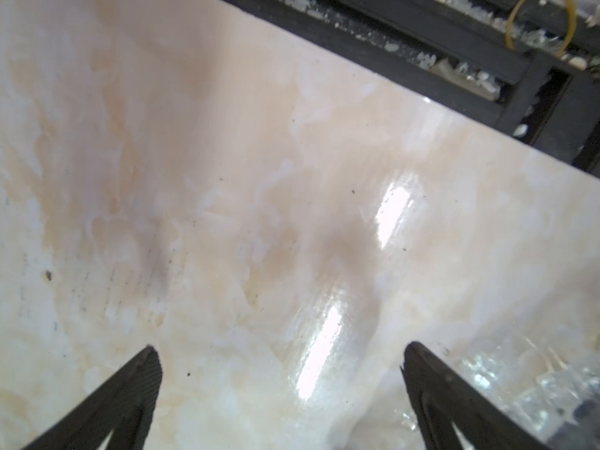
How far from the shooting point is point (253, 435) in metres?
0.136

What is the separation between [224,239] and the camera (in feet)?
0.347

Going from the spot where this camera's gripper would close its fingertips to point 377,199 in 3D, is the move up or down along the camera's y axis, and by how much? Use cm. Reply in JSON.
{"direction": "up", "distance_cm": 5.6}

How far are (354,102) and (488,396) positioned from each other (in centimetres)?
14.4

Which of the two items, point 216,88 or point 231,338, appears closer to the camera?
point 216,88

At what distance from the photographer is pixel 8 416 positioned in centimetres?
12.9

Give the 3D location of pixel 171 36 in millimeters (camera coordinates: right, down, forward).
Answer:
(-46, -63, 84)

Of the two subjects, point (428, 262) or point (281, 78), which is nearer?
point (281, 78)

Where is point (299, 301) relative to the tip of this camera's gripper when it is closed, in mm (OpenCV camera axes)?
(8, -15, 19)

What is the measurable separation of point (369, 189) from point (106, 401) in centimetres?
10.5

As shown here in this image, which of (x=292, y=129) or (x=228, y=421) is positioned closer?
(x=292, y=129)

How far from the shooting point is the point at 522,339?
0.124 meters

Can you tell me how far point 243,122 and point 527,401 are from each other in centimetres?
17.8

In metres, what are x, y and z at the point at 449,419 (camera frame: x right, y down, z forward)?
(0.041, 0.051, 0.076)

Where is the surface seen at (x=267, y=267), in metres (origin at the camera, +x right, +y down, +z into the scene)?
(-0.015, 0.017, 0.110)

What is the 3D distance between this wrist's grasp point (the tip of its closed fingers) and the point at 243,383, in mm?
45

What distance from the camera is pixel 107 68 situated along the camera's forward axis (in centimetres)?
8.6

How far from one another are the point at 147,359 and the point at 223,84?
0.313 feet

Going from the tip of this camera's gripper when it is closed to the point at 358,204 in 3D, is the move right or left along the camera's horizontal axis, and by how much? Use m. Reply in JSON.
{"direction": "right", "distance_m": 0.032}

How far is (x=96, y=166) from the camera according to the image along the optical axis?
0.313ft

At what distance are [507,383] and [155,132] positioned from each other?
0.619 feet

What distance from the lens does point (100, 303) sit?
0.112 meters

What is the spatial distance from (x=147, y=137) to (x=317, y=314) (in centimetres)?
10.0

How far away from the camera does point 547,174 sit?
10.3 centimetres

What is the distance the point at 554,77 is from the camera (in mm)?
111
